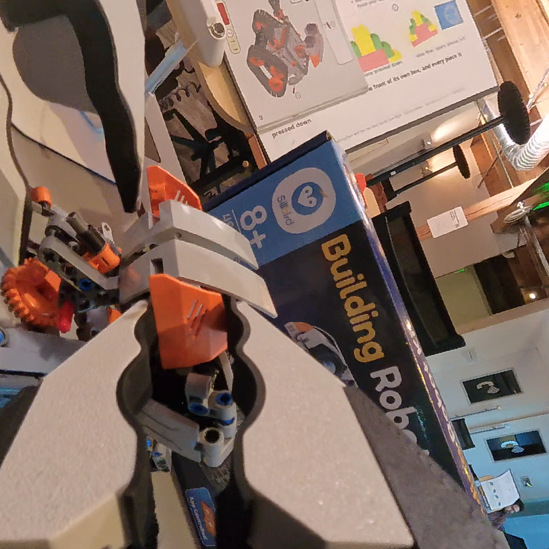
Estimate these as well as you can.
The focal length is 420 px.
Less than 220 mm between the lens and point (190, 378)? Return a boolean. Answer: true
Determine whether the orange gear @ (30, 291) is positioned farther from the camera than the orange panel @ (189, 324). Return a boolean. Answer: true
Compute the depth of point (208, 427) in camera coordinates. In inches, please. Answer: 5.3 in
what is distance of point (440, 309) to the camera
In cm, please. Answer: 129.2 cm
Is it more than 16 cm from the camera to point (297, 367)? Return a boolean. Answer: false
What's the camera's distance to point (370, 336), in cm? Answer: 30.2 cm
